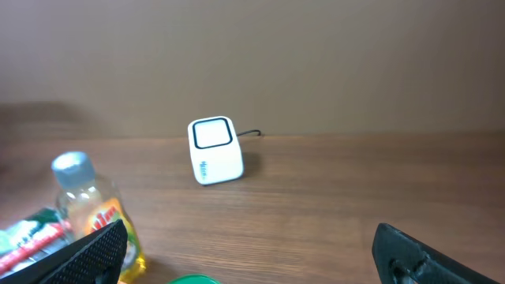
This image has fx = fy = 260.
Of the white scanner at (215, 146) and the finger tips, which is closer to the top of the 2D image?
The white scanner at (215, 146).
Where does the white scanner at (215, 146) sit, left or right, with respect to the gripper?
Left.
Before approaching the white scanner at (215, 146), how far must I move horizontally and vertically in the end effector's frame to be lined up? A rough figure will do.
Left: 7 centimeters, down: 13 centimeters.
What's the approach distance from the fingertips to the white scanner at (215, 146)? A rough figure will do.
36 centimeters.
